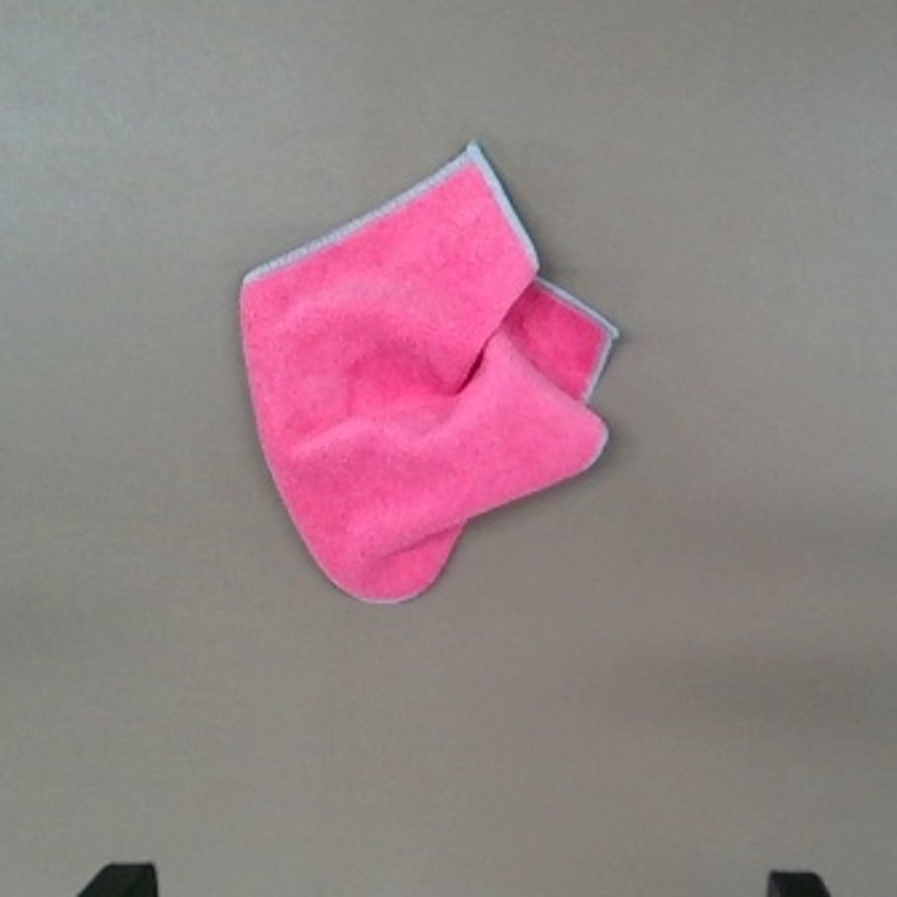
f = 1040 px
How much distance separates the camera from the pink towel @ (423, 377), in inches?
The pink towel @ (423, 377) sits about 21.2 in away.
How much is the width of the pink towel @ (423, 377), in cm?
It measures about 17.2 cm.
